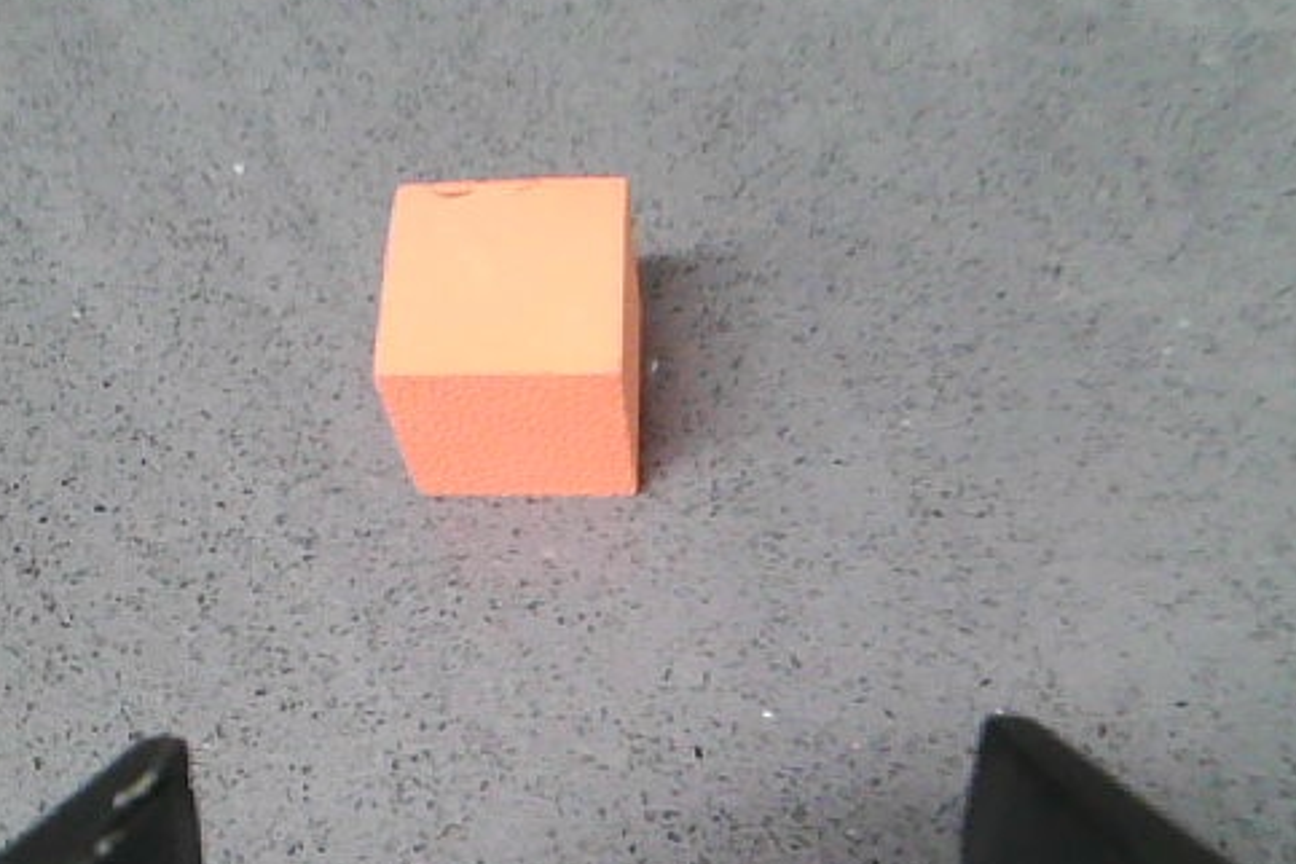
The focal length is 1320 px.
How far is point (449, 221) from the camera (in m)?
0.33
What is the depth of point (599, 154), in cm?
42.2
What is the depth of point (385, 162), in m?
0.43
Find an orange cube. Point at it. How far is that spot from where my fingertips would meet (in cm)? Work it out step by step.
Where the fingertips would meet: at (612, 827), depth ≈ 11.7 cm
Orange cube: at (508, 350), depth ≈ 31.1 cm
Forward = object depth - fingertip depth = 31.1 - 11.7 = 19.4 cm
Right of the fingertips ≈ -2.0 cm
Down from the fingertips ≈ -5.9 cm
Straight-line distance = √(forward² + right² + down²) = √(19.4² + (-2.0)² + (-5.9)²) = 20.4 cm
